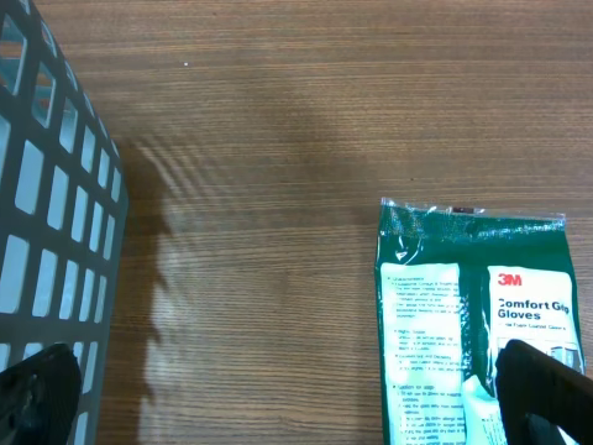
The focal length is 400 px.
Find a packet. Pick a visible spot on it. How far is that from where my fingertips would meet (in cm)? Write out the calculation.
Where the fingertips would meet: pixel (285, 365), depth ≈ 9.5 cm
Packet: pixel (476, 282), depth ≈ 26.7 cm
Forward = object depth - fingertip depth = 26.7 - 9.5 = 17.2 cm
Right of the fingertips ≈ 12.6 cm
Down from the fingertips ≈ 0.6 cm
Distance = √(forward² + right² + down²) = √(17.2² + 12.6² + 0.6²) = 21.3 cm
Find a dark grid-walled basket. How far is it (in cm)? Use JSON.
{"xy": [11, 197], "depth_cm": 14.2}
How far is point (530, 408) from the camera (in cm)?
7.7
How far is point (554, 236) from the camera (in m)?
0.287
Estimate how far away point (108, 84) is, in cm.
33.1
